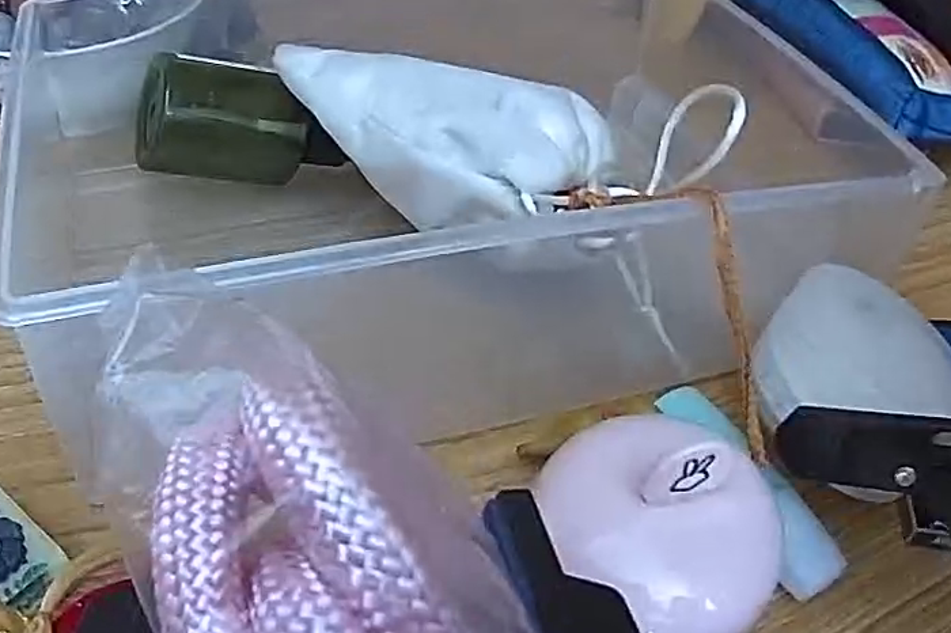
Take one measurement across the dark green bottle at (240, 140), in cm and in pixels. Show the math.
Actual span: about 3.9 cm
Opposite edges: (236, 181), (250, 65)
Apparent span = sqrt((250 - 236)^2 + (181 - 65)^2) = 117 px
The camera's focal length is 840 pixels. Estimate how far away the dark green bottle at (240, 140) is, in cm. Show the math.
Depth = focal length * actual span / apparent span = 840 * 3.9 / 117 = 28.0 cm
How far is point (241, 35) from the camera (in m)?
0.286
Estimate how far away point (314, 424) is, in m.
0.098
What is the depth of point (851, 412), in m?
0.176
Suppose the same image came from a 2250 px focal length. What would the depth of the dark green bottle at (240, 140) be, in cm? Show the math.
Depth = focal length * actual span / apparent span = 2250 * 3.9 / 117 = 75.0 cm
